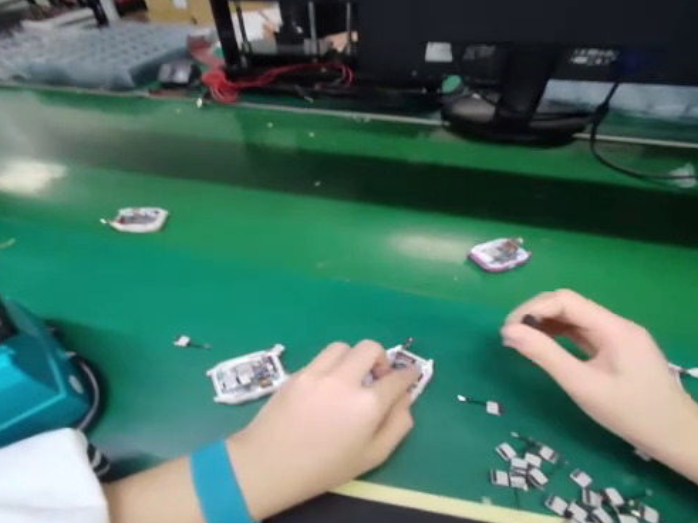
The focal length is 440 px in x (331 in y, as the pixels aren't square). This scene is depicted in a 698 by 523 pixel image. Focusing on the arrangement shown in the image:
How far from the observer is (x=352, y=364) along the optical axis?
265 mm

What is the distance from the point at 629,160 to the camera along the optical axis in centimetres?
54.3

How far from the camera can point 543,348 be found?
24.3 cm

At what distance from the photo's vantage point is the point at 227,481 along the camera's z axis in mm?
222

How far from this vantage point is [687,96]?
616mm

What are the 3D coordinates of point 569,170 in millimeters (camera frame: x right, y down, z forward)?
(275, -153, 554)

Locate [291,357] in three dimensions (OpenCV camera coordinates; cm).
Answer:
(-4.2, 9.0, 32.3)

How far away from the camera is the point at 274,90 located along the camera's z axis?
2.128 feet

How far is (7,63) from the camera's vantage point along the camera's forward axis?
0.747 metres

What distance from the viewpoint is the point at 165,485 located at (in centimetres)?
22.0

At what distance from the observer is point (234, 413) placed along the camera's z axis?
295mm

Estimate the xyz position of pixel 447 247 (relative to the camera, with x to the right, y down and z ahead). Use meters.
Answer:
(0.095, -0.019, 0.432)
